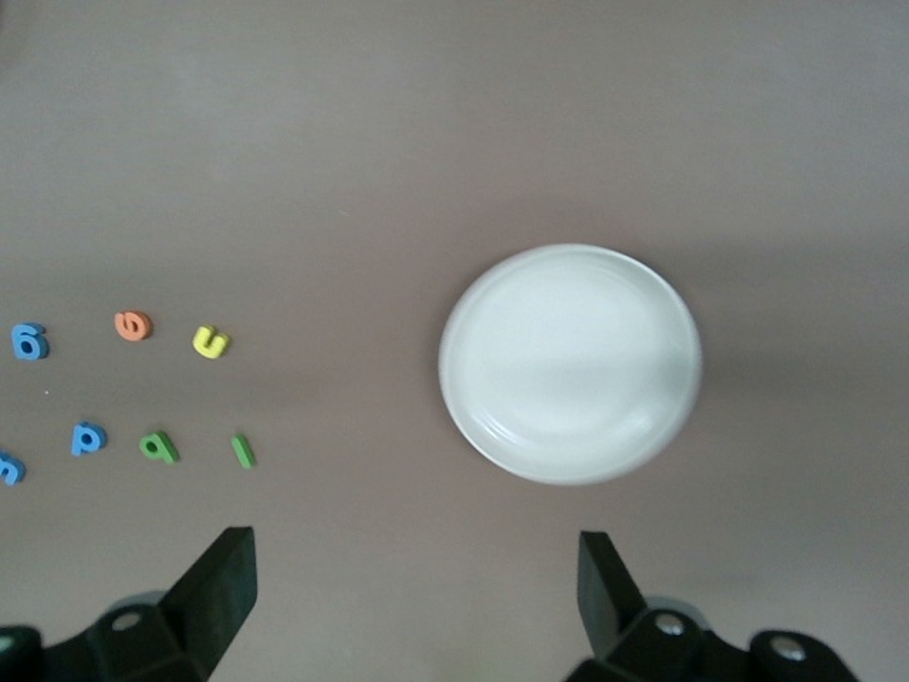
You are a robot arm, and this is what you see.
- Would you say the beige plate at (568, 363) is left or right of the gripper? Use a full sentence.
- The beige plate at (568, 363) is positioned to the gripper's right.
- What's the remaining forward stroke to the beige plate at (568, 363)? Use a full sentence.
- The forward distance from the fingertips along the gripper's pointing direction to the beige plate at (568, 363) is 28.6 centimeters.
